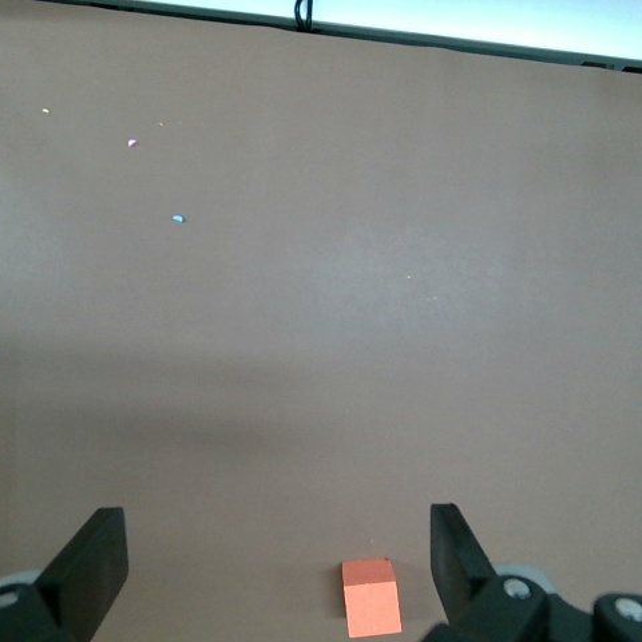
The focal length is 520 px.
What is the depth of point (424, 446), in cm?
63.5
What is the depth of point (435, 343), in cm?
63.2
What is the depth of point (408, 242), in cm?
62.9
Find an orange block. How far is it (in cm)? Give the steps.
Pixel: (368, 578)
Edge pixels: (346, 600), (397, 594)
Apparent span = sqrt((397 - 346)^2 + (600 - 594)^2) = 51 px
Actual span: about 5.9 cm
Distance = focal length * actual span / apparent span = 520 * 5.9 / 51 = 60.2 cm
